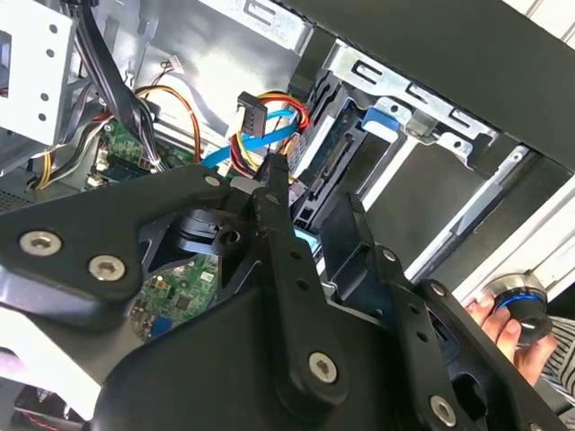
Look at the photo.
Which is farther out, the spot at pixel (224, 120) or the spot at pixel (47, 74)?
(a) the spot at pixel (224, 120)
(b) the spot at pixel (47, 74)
a
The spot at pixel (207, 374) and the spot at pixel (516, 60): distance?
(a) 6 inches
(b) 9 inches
a
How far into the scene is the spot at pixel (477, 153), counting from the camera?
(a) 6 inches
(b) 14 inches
a
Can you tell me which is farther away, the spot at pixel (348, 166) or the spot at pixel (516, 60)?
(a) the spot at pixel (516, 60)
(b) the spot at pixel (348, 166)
b
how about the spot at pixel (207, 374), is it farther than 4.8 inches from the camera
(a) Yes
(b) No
b
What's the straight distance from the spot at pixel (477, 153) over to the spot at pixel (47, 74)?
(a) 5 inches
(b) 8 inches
b
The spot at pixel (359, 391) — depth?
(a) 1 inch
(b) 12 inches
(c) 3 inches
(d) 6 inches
c
